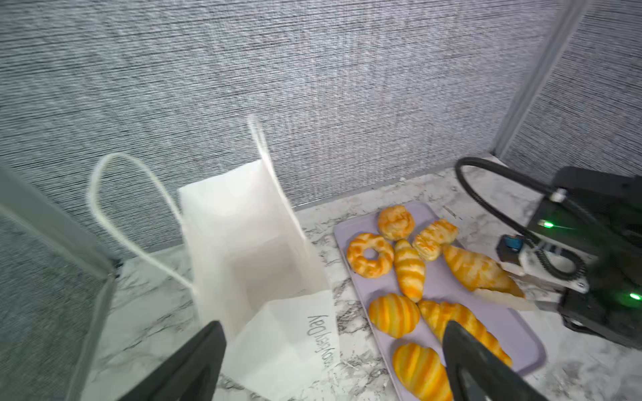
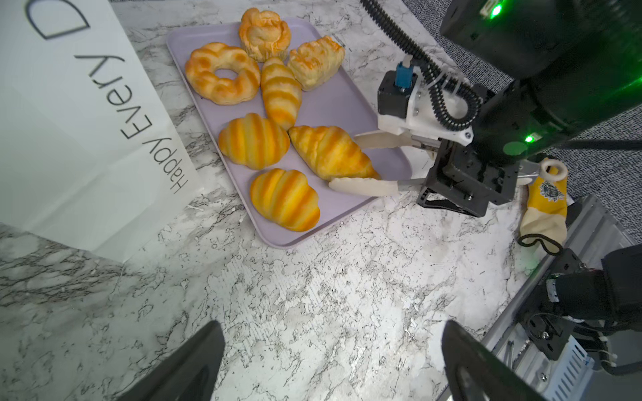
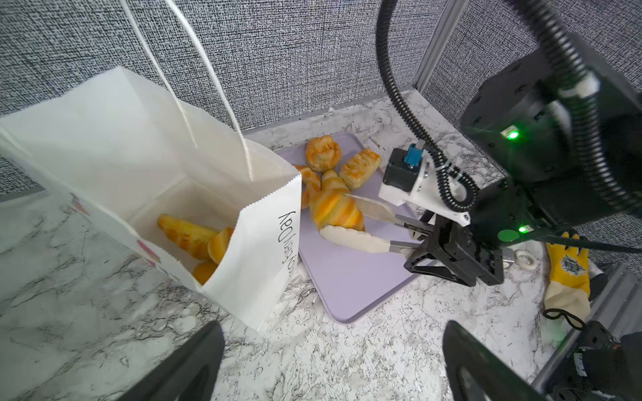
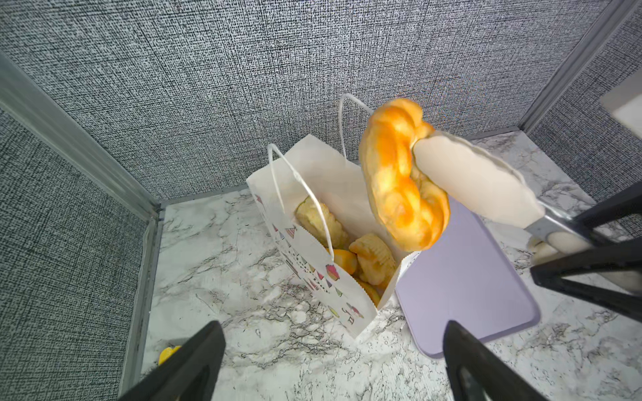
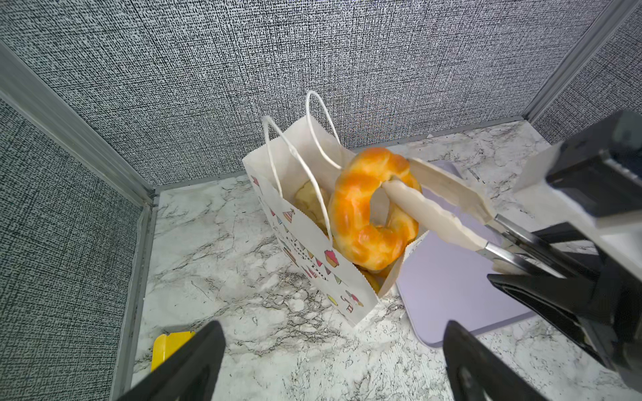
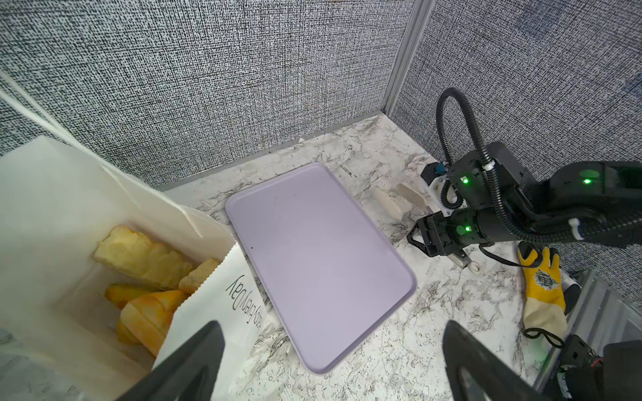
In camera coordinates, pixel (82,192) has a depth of 24.0 cm.
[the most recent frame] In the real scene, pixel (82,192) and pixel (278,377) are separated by 34.1 cm, point to point.
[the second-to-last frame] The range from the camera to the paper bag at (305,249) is 28.9 cm.
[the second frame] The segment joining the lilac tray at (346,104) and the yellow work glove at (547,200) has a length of 41.1 cm.
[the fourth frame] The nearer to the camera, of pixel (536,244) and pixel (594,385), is pixel (536,244).
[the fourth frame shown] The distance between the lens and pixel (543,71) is 63.7 cm.
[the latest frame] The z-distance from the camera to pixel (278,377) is 34.8 cm.
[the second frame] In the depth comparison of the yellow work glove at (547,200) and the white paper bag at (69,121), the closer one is the white paper bag.
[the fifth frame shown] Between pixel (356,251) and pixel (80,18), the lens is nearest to pixel (356,251).
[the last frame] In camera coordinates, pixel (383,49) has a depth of 66.7 cm.
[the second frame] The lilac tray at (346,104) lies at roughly 40.7 cm from the camera.
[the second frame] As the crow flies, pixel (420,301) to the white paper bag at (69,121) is 36.5 cm.
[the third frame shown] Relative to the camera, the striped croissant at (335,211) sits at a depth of 29.5 cm.
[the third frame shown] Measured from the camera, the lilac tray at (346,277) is 42.1 cm away.
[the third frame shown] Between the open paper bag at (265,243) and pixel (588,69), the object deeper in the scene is the open paper bag at (265,243).
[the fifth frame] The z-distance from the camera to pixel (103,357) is 41.4 cm.
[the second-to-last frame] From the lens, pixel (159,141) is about 51.0 cm away.
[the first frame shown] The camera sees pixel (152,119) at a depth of 41.3 cm.
